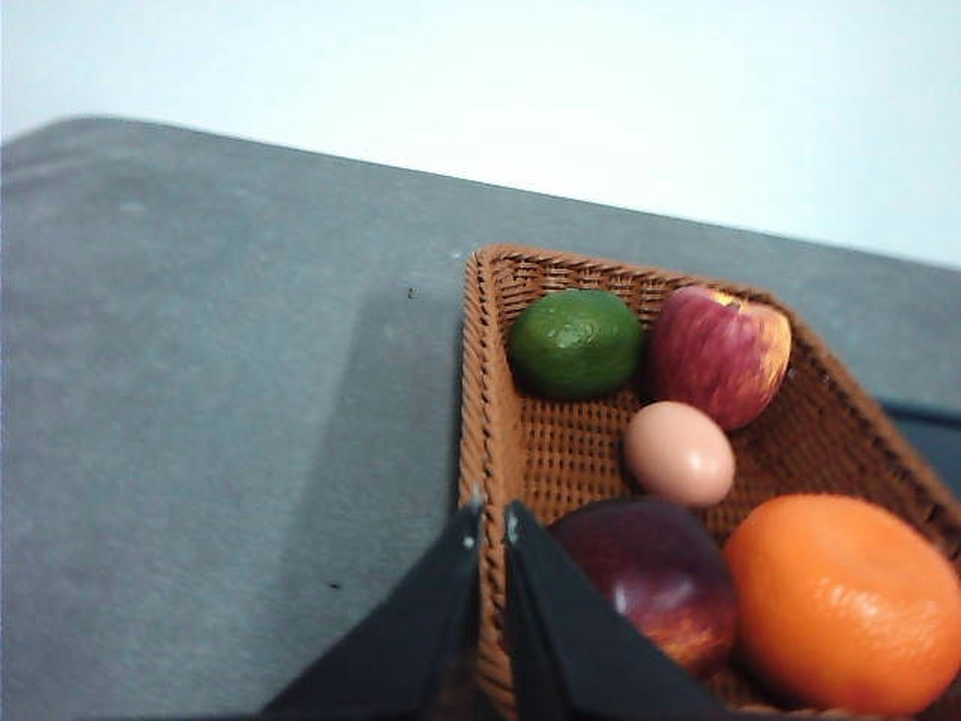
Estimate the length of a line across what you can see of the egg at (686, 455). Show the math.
Physical size: about 5.0 cm
Endpoints: (625, 434), (734, 472)
Size in the image = sqrt((734 - 625)^2 + (472 - 434)^2) = 115 px
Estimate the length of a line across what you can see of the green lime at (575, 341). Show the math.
Physical size: about 5.8 cm
Endpoints: (575, 289), (575, 400)
Size in the image = 400 - 289 = 111 px
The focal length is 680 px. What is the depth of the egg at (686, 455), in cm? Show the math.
Depth = focal length * physical size / size in the image = 680 * 5.0 / 115 = 29.6 cm
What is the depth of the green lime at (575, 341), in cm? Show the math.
Depth = focal length * physical size / size in the image = 680 * 5.8 / 111 = 35.5 cm
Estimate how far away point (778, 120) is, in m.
0.700
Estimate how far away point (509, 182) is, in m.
0.729
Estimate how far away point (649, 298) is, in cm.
41.5
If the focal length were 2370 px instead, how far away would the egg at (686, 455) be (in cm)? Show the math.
Depth = focal length * physical size / size in the image = 2370 * 5.0 / 115 = 103.0 cm
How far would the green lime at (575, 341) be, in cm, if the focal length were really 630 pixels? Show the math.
Depth = focal length * physical size / size in the image = 630 * 5.8 / 111 = 32.9 cm
